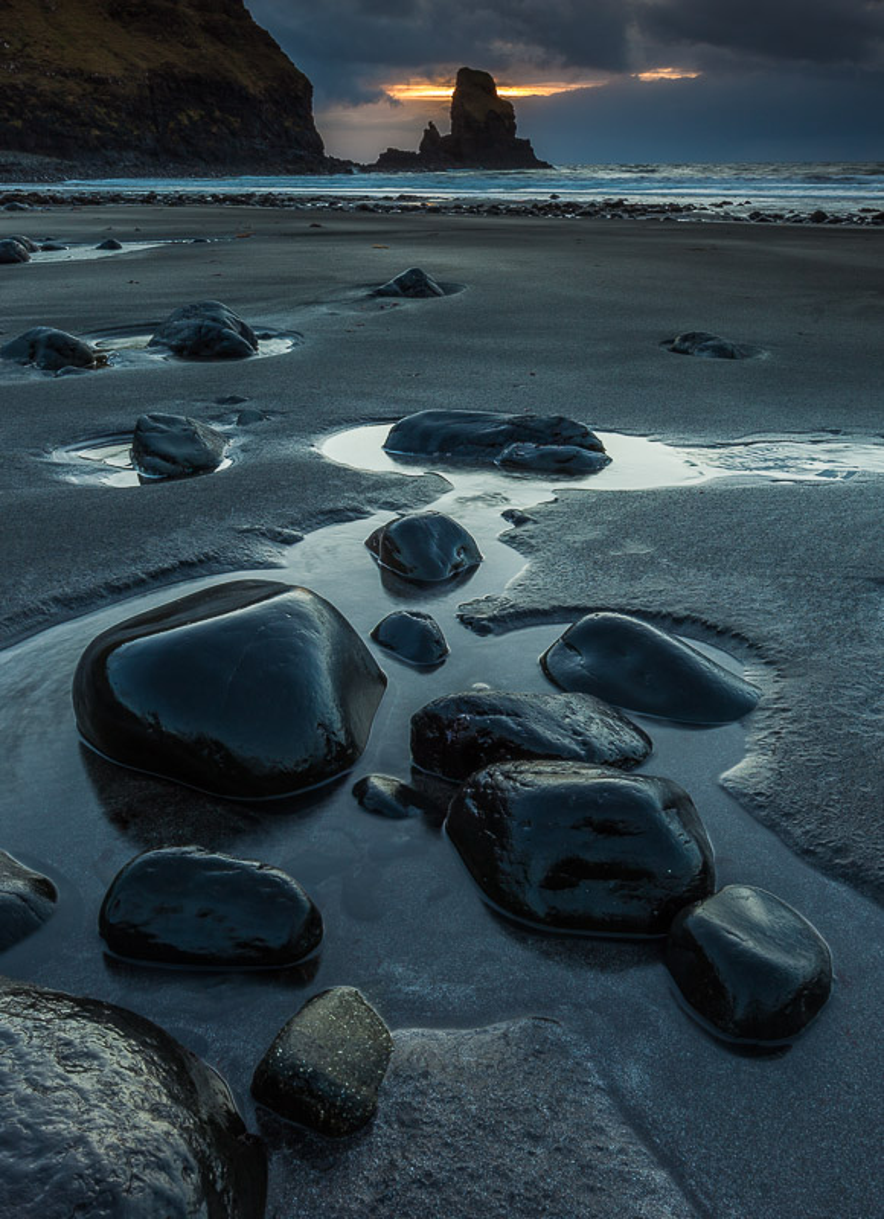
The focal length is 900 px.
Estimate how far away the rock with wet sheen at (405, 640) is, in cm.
208.4
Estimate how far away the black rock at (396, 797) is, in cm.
159.8
